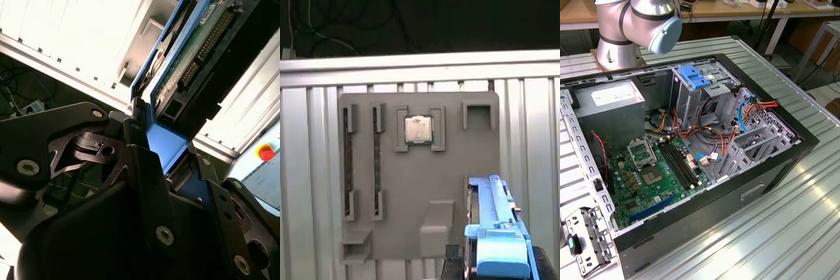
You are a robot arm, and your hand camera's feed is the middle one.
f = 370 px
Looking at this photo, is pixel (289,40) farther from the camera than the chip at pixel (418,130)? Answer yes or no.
Yes
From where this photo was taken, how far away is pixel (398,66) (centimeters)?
49.3 cm.
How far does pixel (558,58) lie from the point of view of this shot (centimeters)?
The camera is 46.5 cm from pixel (558,58).
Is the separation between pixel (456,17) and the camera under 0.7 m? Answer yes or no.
No
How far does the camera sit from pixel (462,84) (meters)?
It's about 0.488 m away.
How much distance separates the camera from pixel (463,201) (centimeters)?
49.0 cm.
